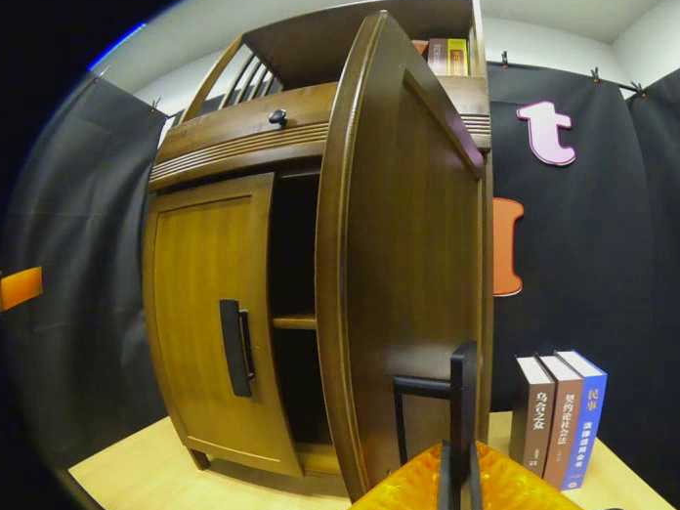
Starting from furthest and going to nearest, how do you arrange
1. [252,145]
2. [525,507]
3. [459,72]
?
[459,72], [252,145], [525,507]

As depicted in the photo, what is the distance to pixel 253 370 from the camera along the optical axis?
0.40m

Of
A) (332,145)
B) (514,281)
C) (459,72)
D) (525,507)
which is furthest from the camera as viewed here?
(514,281)

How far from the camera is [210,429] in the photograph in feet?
1.43

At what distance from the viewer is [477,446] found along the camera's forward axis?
4.22 inches

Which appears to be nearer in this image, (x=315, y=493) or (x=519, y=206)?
(x=315, y=493)

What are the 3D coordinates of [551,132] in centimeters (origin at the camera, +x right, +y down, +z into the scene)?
(61.3, -47.8, 76.0)

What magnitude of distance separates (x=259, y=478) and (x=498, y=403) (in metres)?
0.70

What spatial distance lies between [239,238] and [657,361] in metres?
1.11

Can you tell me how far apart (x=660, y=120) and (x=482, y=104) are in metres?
0.93

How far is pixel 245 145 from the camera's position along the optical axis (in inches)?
15.41

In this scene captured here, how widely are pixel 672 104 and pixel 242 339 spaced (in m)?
1.35

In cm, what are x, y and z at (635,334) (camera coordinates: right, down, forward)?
(84.2, 24.5, 57.8)

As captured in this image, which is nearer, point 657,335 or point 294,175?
point 294,175

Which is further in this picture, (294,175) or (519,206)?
(519,206)

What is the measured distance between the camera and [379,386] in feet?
0.47

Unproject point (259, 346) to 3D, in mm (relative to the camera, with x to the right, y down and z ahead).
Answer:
(-113, 128, 390)

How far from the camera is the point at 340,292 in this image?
12.9cm

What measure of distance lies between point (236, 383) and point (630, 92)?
62.85 inches

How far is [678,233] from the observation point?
50.0cm

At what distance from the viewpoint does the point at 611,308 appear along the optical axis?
63.0 centimetres

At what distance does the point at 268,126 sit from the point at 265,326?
0.29m

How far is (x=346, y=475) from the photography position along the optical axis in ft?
0.41
